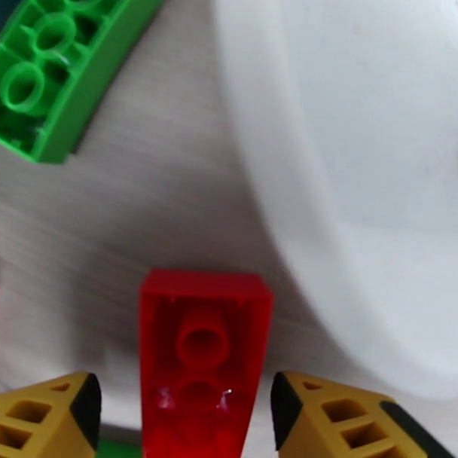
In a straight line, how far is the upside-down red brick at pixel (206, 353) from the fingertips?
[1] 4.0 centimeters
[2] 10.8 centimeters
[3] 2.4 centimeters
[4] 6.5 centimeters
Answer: 3
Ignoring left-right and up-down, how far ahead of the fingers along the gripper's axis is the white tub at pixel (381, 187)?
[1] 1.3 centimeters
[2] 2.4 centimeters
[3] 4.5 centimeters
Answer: 2
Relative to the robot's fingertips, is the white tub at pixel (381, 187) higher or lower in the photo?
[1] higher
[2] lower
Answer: 1
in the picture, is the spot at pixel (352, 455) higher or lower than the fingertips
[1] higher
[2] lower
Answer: 2
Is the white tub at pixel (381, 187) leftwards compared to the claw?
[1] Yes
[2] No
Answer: 2
